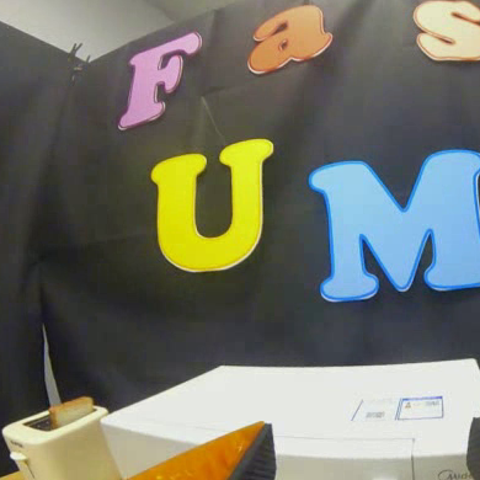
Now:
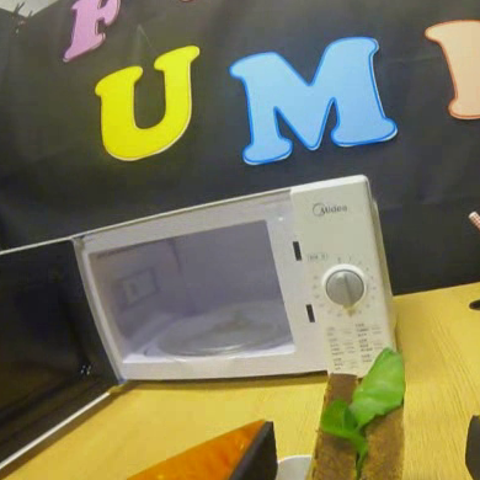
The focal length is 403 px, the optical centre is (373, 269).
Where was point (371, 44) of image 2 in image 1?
[476, 161]
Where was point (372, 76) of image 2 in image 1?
[476, 204]
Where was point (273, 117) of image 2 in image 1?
[359, 247]
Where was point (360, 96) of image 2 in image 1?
[461, 229]
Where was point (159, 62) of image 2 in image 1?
[226, 154]
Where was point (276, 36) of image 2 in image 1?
[364, 137]
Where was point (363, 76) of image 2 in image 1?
[466, 204]
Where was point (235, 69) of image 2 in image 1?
[316, 179]
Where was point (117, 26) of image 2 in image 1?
[179, 95]
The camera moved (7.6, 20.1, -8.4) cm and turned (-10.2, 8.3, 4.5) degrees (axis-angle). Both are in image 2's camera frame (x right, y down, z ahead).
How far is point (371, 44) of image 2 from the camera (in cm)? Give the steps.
Match in image 1: (476, 161)
Lens distortion: too large to triangulate
Depth ≈ 78.1 cm
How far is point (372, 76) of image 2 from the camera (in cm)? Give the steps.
Match in image 1: (476, 204)
Lens distortion: too large to triangulate
Depth ≈ 79.4 cm
